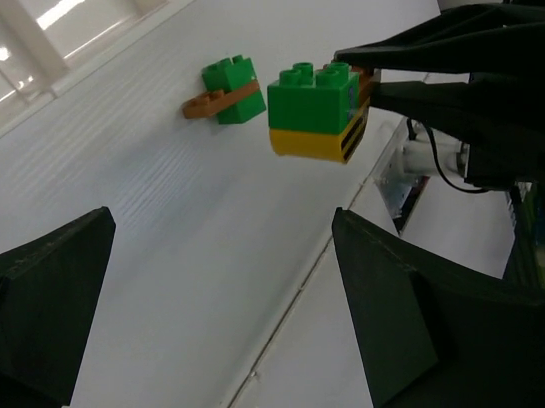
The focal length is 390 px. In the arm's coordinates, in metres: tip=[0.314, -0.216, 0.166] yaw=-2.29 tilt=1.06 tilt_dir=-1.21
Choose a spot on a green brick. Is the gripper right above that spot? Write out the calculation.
Green brick: at (309, 102)
Spot straight below the gripper: (82, 197)
Gap right in the image ≈ 0.033 m
Gap up in the image ≈ 0.045 m
Image right, in the arm's axes = (cos(yaw), sin(yaw)) = (cos(-2.29), sin(-2.29)) = (-0.659, -0.752)
Image up, in the arm's axes = (-sin(yaw), cos(yaw)) = (0.752, -0.659)
Move = gap right · image right + gap up · image up = 0.033 · (-0.659, -0.752) + 0.045 · (0.752, -0.659) = (0.012, -0.054) m
Target = tip + move = (0.314, -0.216) + (0.012, -0.054) = (0.326, -0.270) m
Distance to move = √(0.012² + (-0.054)²) = 0.055 m
Lined up (within 0.02 m)? 0.055 ≥ 0.02, so no
